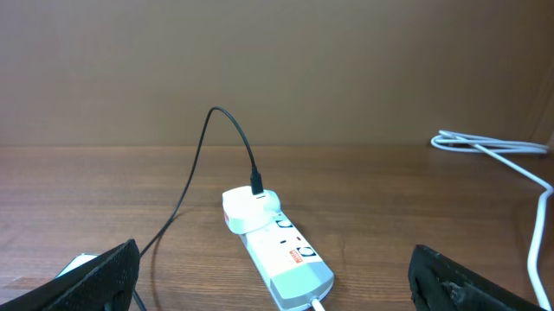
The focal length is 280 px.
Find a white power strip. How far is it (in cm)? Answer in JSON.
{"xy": [297, 275], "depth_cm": 28.6}
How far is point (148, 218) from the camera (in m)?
0.415
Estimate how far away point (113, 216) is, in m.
0.421
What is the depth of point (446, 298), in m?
0.076
